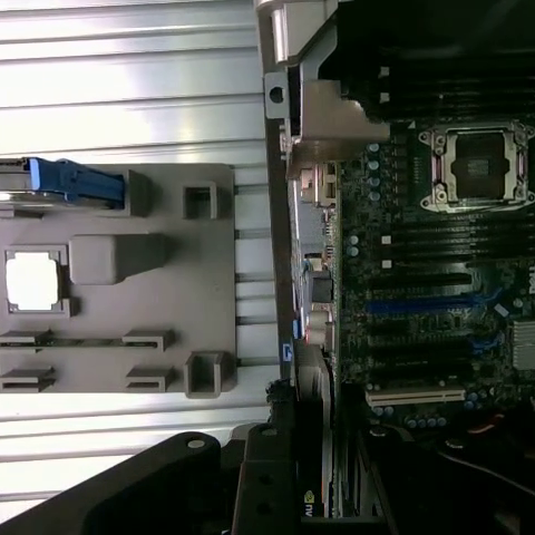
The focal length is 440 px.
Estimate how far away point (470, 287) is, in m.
0.386
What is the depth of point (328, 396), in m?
0.138
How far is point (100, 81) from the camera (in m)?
0.382
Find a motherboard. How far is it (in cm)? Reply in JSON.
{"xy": [484, 234], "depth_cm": 38.1}
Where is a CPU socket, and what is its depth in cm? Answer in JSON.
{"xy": [478, 161], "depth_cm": 37.3}
